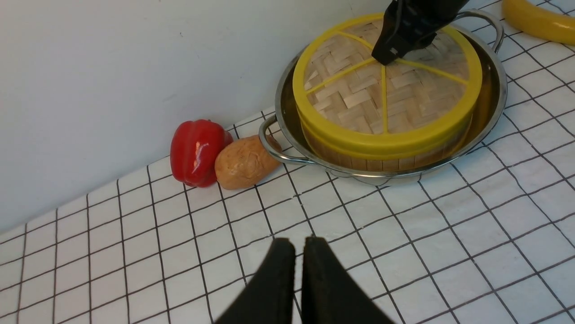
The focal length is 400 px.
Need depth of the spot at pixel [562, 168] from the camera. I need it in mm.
448
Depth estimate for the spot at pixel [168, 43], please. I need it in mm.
487
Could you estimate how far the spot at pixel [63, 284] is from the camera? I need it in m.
0.510
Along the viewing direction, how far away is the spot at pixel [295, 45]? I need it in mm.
557
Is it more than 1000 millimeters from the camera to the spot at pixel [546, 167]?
No
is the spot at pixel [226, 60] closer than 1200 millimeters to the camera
Yes
